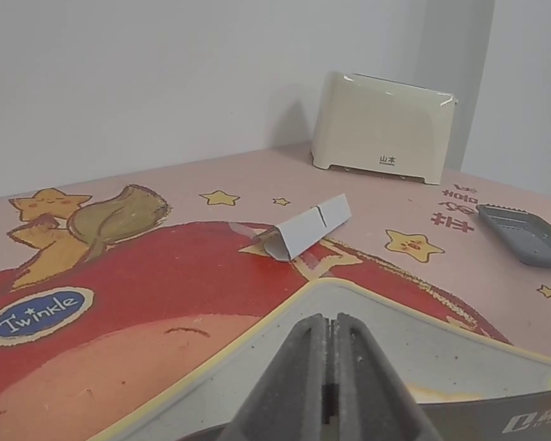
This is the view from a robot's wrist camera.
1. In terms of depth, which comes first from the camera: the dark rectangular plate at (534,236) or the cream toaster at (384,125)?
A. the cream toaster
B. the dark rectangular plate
B.
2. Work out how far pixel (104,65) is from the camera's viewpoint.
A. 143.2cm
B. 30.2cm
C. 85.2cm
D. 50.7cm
B.
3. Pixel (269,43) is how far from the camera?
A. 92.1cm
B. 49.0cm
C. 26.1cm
B.
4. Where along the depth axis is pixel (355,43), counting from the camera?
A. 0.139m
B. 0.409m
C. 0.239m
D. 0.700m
D.
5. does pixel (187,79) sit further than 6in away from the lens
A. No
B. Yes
B.
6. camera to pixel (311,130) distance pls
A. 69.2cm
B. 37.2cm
A.
